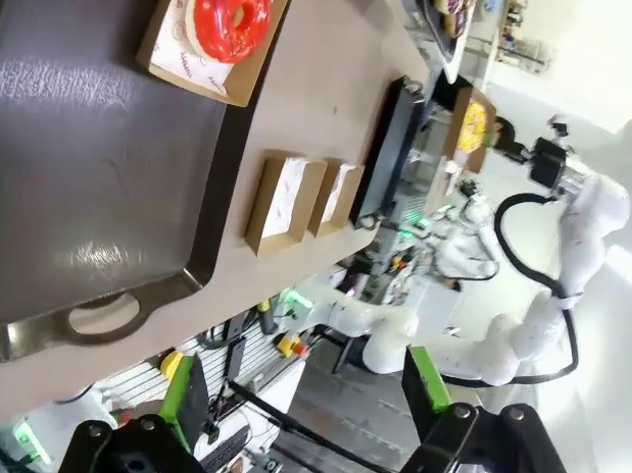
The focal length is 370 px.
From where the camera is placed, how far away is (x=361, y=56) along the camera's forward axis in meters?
0.59

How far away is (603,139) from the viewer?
11.195 feet

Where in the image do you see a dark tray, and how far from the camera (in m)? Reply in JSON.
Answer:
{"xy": [89, 194], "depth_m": 0.261}

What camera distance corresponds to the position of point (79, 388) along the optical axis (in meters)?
0.32

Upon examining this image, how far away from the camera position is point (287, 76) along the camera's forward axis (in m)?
0.44

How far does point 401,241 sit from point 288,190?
2.16 meters

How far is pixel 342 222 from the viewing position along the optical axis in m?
0.78

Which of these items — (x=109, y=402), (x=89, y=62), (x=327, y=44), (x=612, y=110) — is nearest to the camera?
(x=89, y=62)

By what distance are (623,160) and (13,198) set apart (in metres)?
4.52

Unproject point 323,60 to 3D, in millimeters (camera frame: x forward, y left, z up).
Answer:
(495, -11, 255)

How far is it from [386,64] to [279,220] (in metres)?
0.41

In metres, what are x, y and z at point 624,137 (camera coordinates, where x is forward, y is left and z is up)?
(3.030, -3.508, 1.138)

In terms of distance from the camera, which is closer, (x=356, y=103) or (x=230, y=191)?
(x=230, y=191)

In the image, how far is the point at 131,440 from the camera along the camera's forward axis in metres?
0.08

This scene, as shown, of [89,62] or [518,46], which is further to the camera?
[518,46]

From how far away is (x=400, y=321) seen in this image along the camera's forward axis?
1.05 meters

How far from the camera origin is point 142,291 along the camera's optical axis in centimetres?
35.7

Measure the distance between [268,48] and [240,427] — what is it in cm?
106.6
